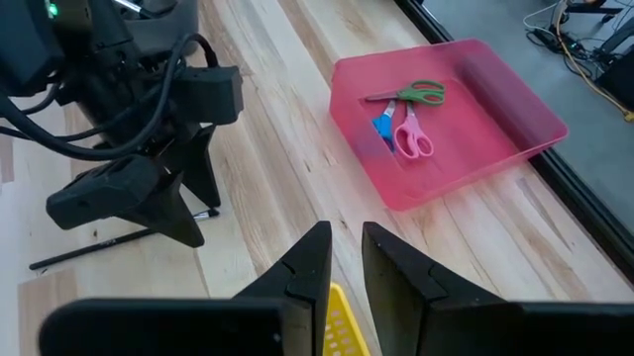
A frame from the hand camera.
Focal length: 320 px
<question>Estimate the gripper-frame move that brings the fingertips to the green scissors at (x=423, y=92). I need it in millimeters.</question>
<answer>The fingertips need to go 141 mm right, 11 mm up and 380 mm forward.</answer>
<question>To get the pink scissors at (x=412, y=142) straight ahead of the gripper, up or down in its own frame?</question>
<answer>In the end effector's frame, the vertical direction toward the pink scissors at (x=412, y=142) is down.</answer>
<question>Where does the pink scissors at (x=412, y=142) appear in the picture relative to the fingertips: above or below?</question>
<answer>The pink scissors at (x=412, y=142) appears above the fingertips in the picture.</answer>
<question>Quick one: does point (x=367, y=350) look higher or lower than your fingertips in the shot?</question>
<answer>In the shot, point (x=367, y=350) appears lower than the fingertips.</answer>
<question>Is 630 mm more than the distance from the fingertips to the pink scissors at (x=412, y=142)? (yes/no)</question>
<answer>yes</answer>
